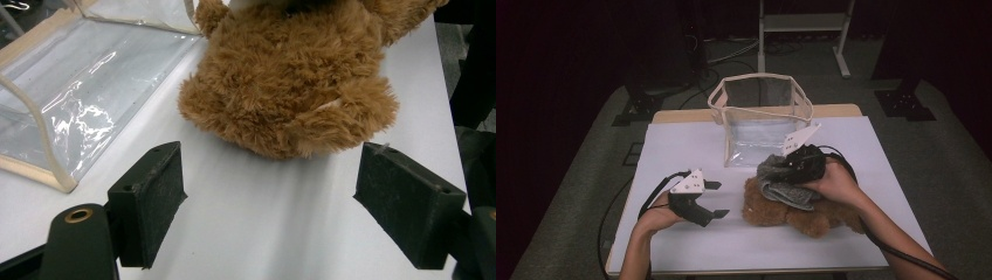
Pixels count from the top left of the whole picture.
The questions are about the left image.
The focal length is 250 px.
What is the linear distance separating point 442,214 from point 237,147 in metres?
0.175

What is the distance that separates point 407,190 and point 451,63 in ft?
4.798

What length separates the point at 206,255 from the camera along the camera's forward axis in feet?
0.573

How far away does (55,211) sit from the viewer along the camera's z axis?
0.200 m

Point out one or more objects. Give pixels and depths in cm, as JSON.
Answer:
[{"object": "bag", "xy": [72, 88], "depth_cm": 28.9}, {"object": "bear", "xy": [293, 88], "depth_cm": 14.5}]

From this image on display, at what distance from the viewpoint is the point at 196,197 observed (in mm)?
201

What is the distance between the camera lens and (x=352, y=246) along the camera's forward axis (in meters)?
0.173

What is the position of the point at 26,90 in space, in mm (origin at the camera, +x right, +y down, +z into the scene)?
(-256, -58, 290)

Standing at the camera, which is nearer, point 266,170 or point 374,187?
point 374,187

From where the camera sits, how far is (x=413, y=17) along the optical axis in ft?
0.585

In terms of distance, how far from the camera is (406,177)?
6.9cm

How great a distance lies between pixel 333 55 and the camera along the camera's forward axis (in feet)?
0.463

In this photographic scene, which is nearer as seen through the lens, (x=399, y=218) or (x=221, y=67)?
(x=399, y=218)

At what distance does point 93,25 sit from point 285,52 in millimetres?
348

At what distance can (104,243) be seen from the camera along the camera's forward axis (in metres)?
0.052

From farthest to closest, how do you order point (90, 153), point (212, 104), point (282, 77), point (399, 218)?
point (90, 153)
point (212, 104)
point (282, 77)
point (399, 218)

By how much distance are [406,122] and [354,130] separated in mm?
129

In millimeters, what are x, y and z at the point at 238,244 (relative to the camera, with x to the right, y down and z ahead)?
(-7, 73, 178)
